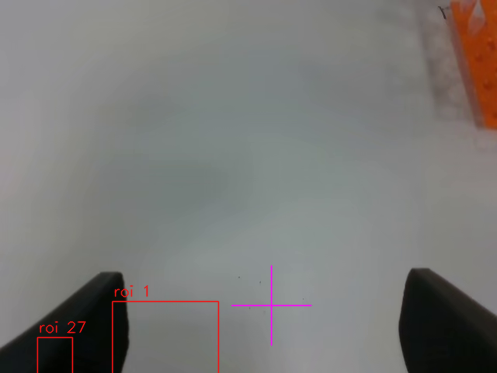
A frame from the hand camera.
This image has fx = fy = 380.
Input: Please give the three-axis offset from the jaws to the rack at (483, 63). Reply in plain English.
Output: 191 mm to the right, 47 mm up and 229 mm forward to get there.
